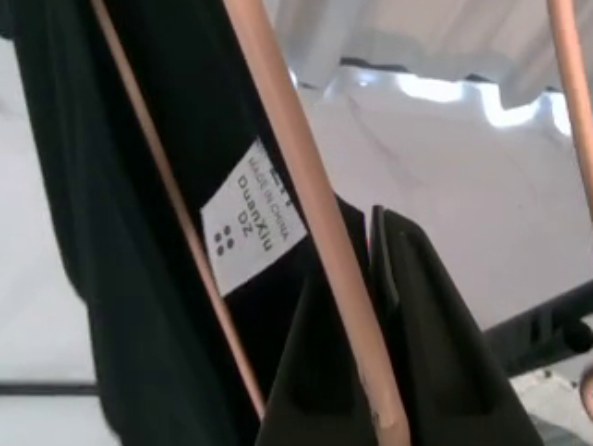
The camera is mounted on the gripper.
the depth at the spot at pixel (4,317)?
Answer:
1.03 m
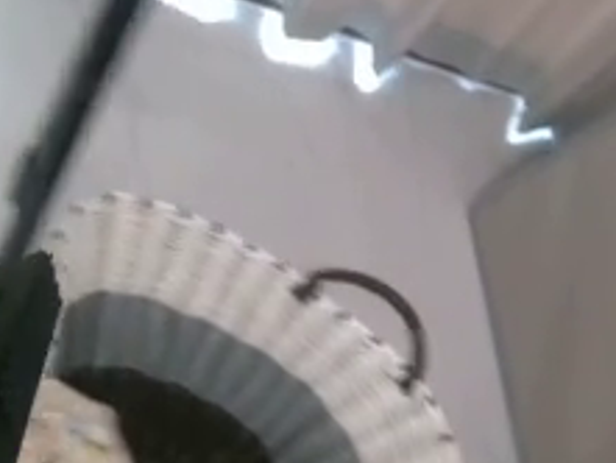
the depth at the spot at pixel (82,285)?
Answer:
0.89 m
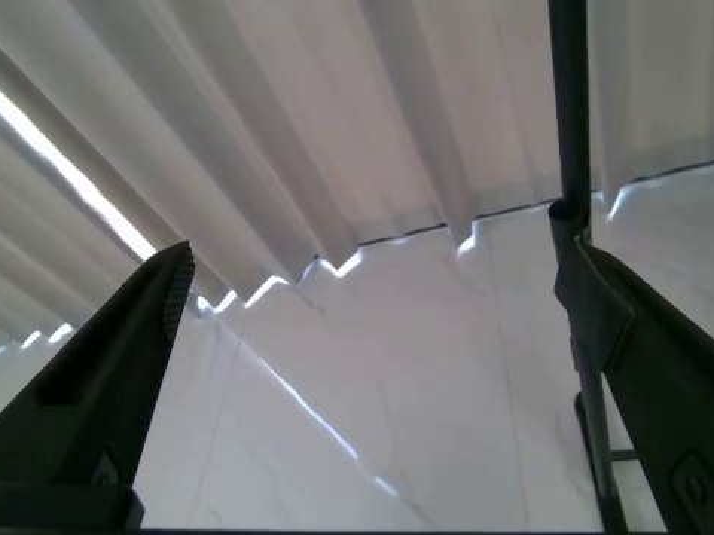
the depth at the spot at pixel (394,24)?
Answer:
1.02 m
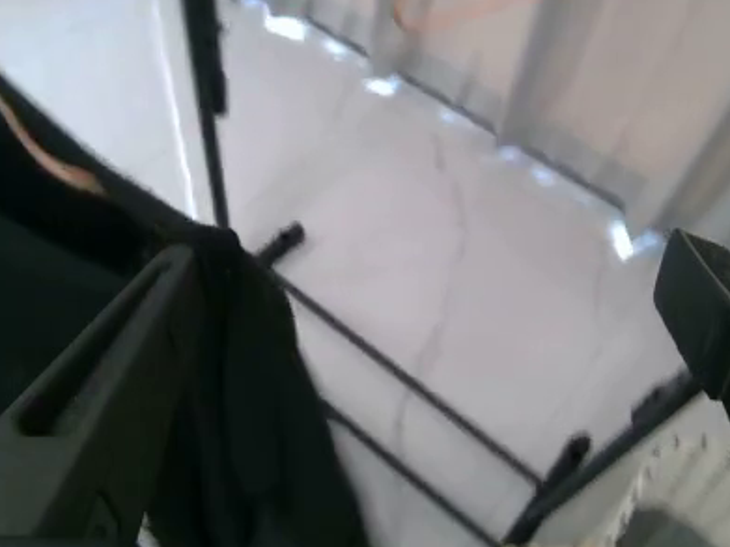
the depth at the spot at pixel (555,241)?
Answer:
1.40 m
